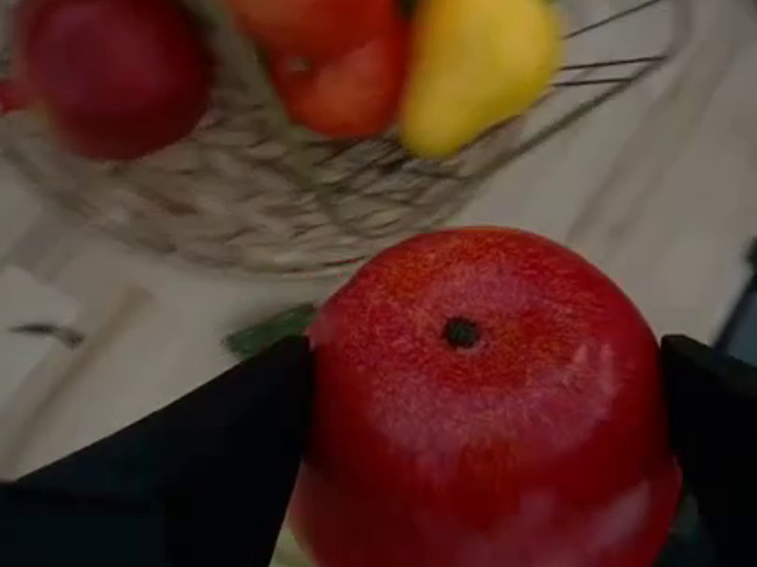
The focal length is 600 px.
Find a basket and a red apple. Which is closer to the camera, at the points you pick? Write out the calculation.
Basket: pixel (260, 199), depth ≈ 33.8 cm
Red apple: pixel (491, 478), depth ≈ 9.2 cm
Depths: 9.2 < 33.8
Closer to the camera: red apple
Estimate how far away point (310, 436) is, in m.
0.102
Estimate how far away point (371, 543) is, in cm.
9.9
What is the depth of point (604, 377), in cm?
9.6
